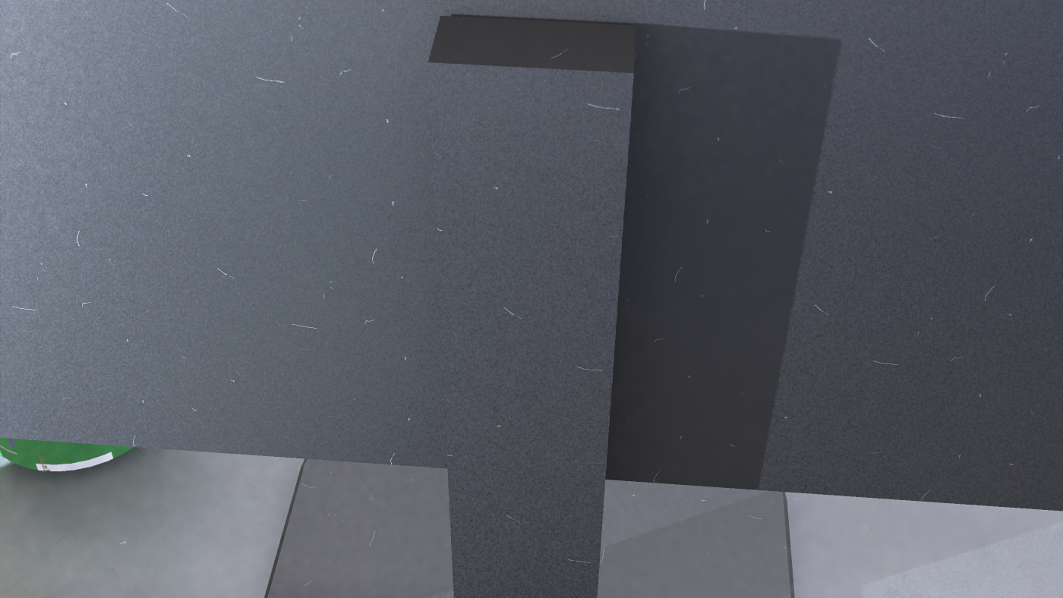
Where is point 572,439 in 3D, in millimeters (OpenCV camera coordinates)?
(14, 47, 450)

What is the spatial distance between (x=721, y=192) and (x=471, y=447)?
124 millimetres

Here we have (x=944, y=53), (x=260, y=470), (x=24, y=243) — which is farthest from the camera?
(x=260, y=470)

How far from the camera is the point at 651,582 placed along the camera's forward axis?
560 mm

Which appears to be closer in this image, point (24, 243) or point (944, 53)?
point (944, 53)

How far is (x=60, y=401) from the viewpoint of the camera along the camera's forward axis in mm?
498

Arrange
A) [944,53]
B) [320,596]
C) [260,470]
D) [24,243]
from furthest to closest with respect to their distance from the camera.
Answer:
[260,470] > [320,596] > [24,243] > [944,53]

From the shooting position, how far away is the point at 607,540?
1.890ft

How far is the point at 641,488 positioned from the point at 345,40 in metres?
0.28

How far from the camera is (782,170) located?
0.40m

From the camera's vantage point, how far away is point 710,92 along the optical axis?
0.39m

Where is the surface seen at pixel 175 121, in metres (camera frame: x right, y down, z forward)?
(-0.109, -0.055, 0.409)

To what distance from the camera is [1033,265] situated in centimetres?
41.9

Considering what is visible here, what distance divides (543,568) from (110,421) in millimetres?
172

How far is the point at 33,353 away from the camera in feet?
1.58

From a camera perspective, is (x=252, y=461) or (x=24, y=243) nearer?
(x=24, y=243)

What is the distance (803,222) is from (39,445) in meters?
0.37

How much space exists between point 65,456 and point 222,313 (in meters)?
0.19

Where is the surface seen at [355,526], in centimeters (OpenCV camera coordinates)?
(-7.6, 9.9, 58.1)

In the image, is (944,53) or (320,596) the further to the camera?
(320,596)

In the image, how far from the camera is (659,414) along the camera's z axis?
47.7 cm

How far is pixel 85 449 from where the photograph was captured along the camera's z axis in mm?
602

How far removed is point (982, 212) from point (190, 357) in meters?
0.27
